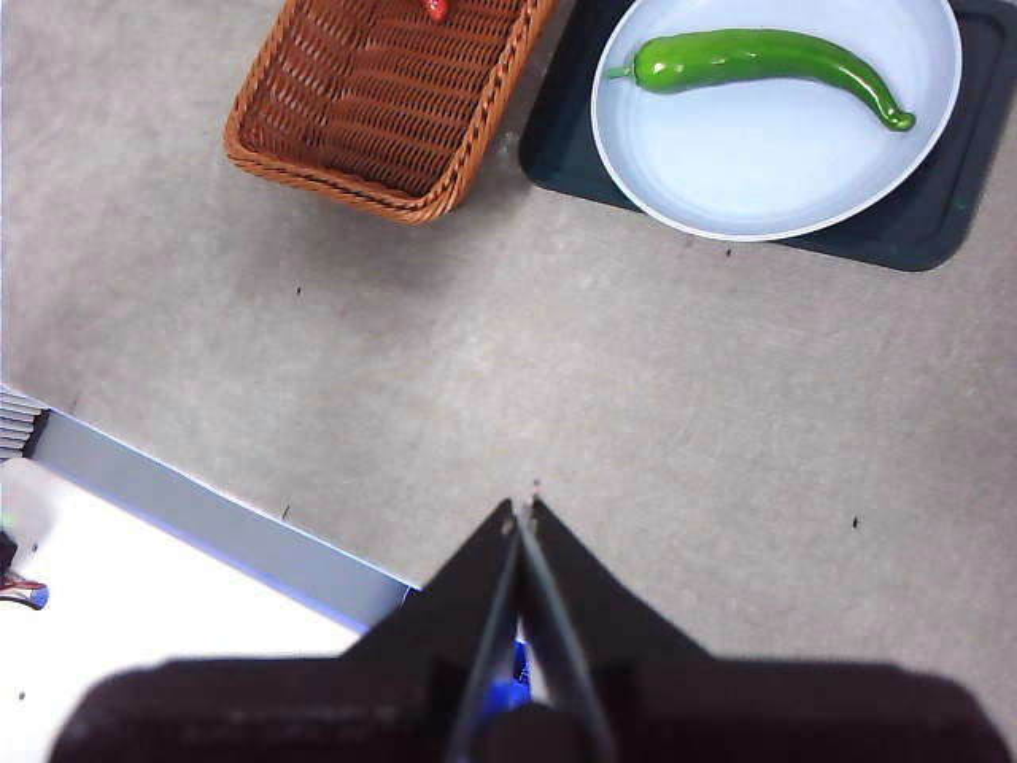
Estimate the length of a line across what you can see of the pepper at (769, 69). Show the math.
Physical size ~ 14.0 cm
Edge pixels: (639, 48), (887, 88)
Size in pixels = sqrt((887 - 639)**2 + (88 - 48)**2) = 251 px
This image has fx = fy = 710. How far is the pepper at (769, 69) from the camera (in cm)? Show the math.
Distance = focal length * physical size / size in pixels = 710 * 14.0 / 251 = 39.6 cm
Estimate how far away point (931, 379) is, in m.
0.37
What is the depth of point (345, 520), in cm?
46.3
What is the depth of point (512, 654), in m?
0.11
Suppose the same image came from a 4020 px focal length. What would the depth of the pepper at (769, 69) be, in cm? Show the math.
Distance = focal length * physical size / size in pixels = 4020 * 14.0 / 251 = 224.2 cm
